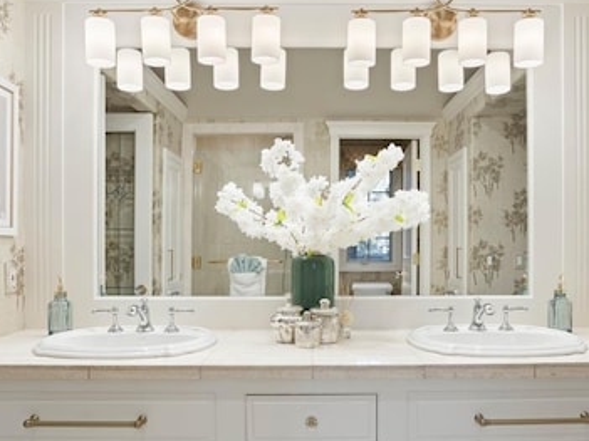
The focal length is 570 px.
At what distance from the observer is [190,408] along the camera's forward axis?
1.67 meters

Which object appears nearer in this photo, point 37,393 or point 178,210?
point 37,393

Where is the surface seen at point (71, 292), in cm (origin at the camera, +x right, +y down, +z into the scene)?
(-91, 30, 236)

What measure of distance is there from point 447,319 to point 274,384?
3.14ft

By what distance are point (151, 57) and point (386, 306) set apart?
135 centimetres

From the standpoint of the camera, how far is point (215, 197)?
2366mm

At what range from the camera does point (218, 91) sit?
2.40 meters

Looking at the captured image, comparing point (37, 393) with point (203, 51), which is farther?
point (203, 51)

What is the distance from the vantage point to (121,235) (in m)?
2.40

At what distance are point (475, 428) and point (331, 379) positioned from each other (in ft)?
1.51

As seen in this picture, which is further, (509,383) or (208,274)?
(208,274)

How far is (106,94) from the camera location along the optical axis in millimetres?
2421

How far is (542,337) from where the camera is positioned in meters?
2.05

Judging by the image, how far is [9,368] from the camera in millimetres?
1681

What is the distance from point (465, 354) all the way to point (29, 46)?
208 centimetres

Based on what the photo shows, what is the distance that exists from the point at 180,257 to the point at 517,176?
144cm

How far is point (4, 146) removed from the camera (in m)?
2.23

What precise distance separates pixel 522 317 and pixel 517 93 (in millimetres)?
936

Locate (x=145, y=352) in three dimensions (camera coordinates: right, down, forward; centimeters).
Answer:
(-45, 41, 174)

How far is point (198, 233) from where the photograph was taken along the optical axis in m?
2.37

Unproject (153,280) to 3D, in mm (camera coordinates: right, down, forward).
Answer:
(-581, 254, 2380)
